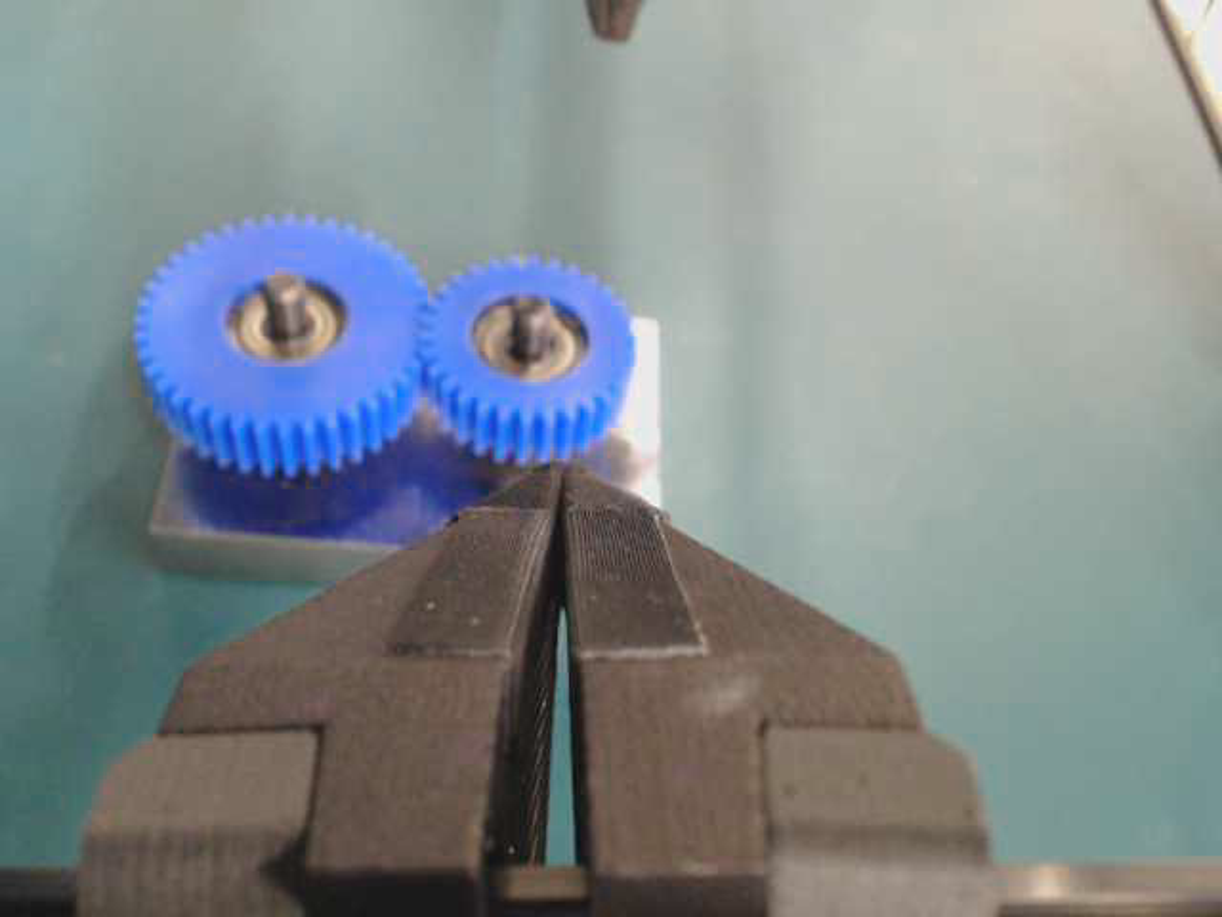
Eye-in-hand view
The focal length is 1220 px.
Q1. narrower than 20 centimeters, the small bright-blue toothed plastic gear at (x=270, y=419)?
A1. Yes.

